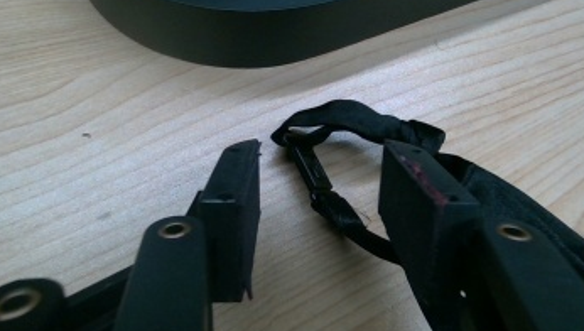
**Depth estimate for the surface at 470,4, please. In cm, please. Digits only.**
17.1

**Where along the depth axis is the surface at 184,176, counting from the camera (cm)? Digits only.**
12.4

**How far back from the lens is the surface at 345,66 (cm)? Digits only.**
14.9

**Find the difference in distance from the camera, the surface at 345,22 versus the surface at 43,271. In cm, please. Digits only.**
2.9

